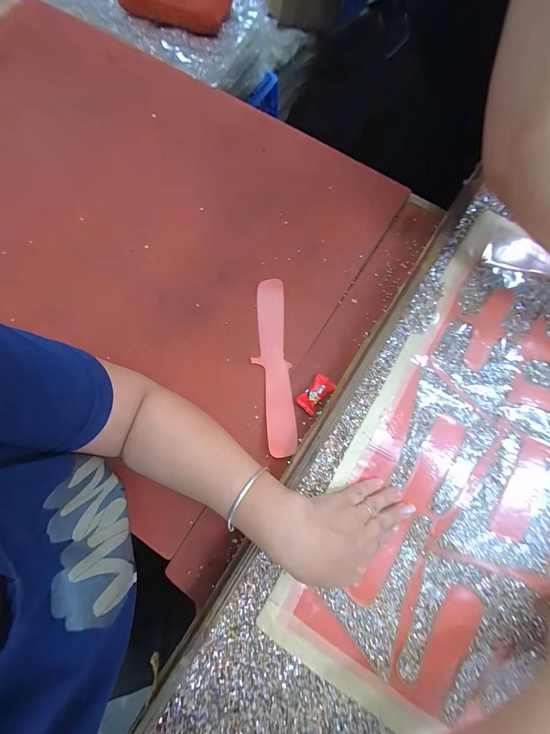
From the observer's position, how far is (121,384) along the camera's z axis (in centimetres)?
25.6

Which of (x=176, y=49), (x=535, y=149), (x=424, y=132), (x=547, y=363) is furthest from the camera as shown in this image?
(x=176, y=49)

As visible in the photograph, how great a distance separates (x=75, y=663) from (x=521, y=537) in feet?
1.363

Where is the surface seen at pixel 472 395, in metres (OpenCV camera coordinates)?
(0.243, 0.035, 0.324)

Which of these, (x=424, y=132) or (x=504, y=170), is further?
(x=424, y=132)

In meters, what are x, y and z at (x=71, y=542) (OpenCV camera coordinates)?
(-0.170, 0.147, 0.220)

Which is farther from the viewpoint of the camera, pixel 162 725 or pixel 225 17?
pixel 225 17

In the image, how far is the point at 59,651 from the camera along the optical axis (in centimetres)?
16.5

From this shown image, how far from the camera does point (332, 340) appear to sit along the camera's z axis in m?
0.351

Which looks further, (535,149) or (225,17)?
(225,17)

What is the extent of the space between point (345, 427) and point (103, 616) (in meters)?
0.264

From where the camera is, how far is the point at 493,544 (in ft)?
0.950

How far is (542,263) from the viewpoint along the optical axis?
0.345 metres

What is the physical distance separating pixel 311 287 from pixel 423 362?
0.175m

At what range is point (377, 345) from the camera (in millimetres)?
307

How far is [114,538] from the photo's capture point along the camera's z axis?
0.241 metres

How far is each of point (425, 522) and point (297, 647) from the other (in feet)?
0.611

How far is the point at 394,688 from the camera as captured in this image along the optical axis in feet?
0.860

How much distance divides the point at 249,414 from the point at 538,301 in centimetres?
40.2

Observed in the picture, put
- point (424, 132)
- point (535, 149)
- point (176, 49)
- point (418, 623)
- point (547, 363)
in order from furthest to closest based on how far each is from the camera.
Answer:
point (176, 49) > point (424, 132) > point (547, 363) > point (418, 623) > point (535, 149)

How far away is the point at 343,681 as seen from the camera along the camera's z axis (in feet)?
0.865

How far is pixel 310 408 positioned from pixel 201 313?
19.6cm

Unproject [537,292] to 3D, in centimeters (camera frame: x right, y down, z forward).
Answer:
(34.3, -9.7, 34.4)
